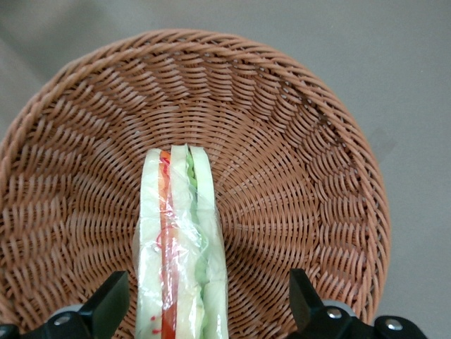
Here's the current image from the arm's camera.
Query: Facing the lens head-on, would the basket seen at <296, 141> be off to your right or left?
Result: left
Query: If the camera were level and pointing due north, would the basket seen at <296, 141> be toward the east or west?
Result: east
